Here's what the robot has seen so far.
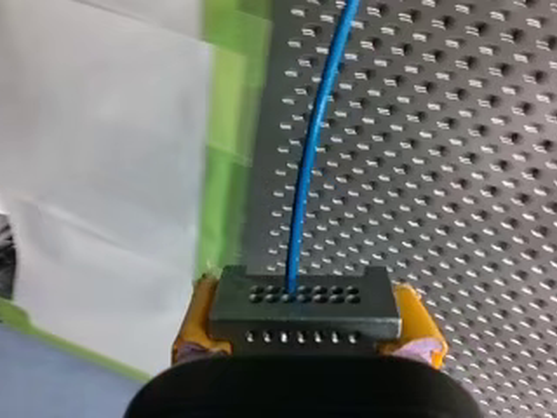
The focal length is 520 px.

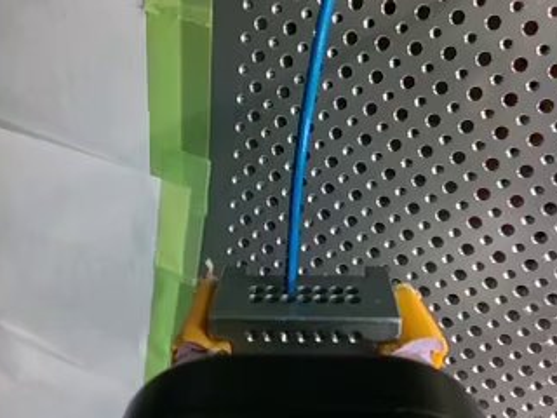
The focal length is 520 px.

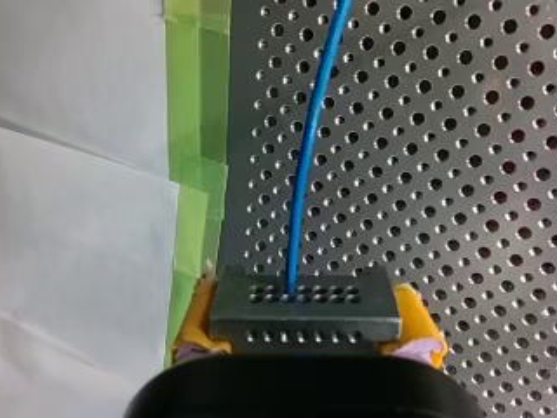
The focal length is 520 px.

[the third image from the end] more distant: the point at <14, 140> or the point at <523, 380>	The point at <14, 140>
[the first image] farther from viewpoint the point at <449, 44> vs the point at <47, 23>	The point at <47, 23>
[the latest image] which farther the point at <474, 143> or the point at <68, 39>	The point at <68, 39>
